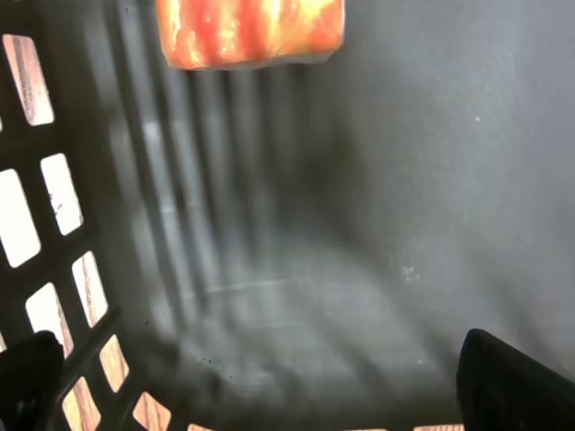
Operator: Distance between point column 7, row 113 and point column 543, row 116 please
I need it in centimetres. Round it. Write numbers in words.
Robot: Seventeen centimetres
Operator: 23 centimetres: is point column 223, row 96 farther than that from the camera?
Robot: Nope
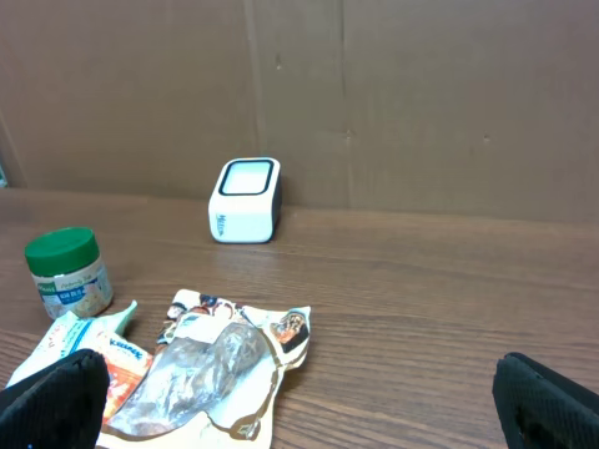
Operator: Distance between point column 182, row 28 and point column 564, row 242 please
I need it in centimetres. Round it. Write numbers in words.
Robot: Sixty-three centimetres
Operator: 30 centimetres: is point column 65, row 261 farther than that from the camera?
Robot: Yep
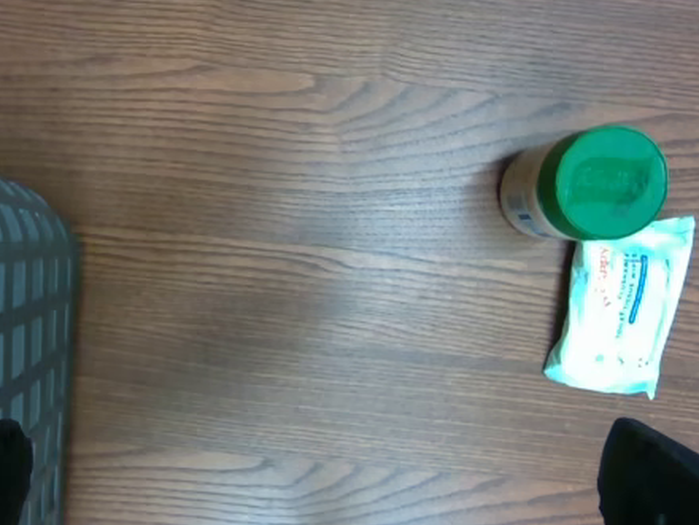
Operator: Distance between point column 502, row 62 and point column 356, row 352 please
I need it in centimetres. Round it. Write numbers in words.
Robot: Twenty-four centimetres
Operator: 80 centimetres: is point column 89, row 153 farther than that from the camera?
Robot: Nope
